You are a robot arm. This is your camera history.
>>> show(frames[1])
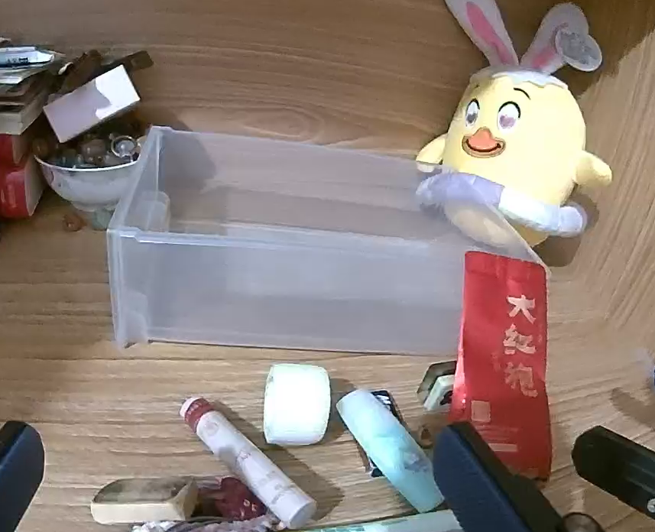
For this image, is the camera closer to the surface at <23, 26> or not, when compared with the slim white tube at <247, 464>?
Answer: No
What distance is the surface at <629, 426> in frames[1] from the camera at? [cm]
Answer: 28.1
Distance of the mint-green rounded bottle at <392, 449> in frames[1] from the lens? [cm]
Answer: 20.6
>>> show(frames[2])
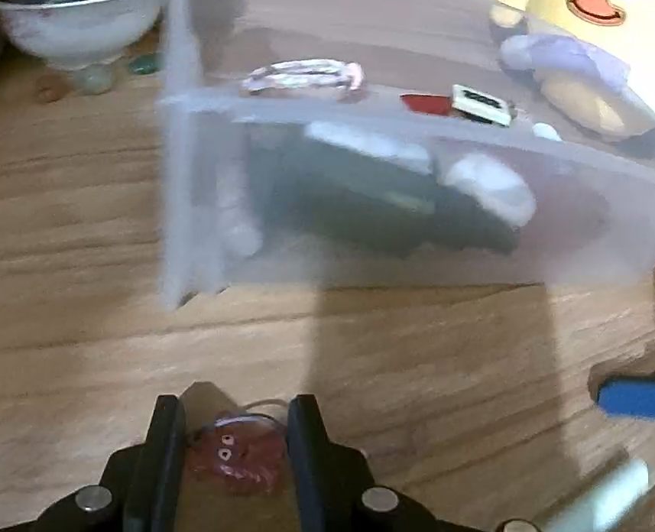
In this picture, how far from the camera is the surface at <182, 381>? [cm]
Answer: 13.1
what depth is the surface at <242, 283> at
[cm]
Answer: 15.3
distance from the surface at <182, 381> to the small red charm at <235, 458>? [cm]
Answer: 2.9
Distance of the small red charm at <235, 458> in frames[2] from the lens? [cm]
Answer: 11.7
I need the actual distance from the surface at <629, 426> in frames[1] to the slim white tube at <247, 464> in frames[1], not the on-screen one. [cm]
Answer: 28.2
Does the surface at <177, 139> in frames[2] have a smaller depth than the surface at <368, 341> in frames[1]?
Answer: Yes
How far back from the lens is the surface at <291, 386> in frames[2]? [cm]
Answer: 14.0
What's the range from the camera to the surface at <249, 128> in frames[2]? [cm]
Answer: 9.7
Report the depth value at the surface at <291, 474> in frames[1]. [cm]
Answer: 20.6
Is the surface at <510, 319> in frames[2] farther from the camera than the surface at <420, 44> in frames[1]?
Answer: No
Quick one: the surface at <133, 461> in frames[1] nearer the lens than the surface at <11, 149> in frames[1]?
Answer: Yes
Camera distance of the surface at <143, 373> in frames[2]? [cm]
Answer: 12.9
